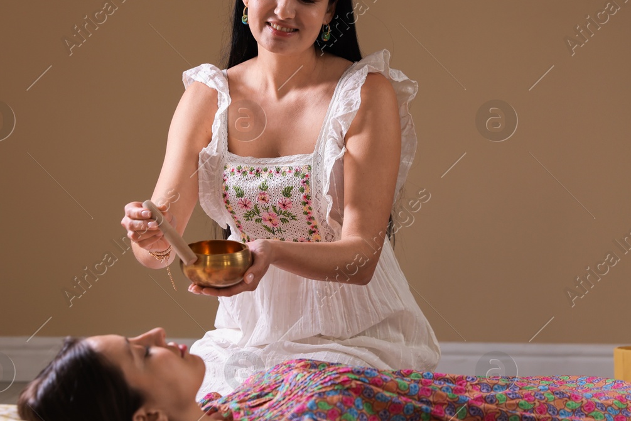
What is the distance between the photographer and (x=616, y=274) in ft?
11.8

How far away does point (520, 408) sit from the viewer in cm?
178

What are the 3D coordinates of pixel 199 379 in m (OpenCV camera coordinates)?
(-0.20, 0.29, 1.61)

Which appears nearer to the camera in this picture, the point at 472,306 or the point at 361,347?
the point at 361,347

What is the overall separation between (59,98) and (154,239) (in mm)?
2071

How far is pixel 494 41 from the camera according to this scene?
3677 mm

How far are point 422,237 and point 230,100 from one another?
1.61m

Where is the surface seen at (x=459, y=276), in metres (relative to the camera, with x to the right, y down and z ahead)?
(0.57, 0.26, 3.69)

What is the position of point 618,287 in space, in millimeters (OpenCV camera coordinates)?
(1185, 300, 3607)

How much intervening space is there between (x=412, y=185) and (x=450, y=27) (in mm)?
635

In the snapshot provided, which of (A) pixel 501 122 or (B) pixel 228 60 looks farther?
(A) pixel 501 122

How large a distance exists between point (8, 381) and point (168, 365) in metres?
2.54

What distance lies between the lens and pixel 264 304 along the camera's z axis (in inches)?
85.1

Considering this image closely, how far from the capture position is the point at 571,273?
143 inches

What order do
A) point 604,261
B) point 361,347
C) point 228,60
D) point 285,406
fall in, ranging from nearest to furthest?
point 285,406
point 361,347
point 228,60
point 604,261

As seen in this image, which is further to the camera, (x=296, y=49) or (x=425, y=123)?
(x=425, y=123)

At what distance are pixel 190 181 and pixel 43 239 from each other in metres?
1.82

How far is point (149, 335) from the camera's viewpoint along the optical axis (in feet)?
5.30

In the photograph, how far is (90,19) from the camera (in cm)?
384

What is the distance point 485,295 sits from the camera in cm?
368

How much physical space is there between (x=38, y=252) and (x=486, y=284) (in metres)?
1.81

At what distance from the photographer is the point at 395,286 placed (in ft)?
7.25

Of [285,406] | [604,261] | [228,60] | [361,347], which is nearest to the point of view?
[285,406]
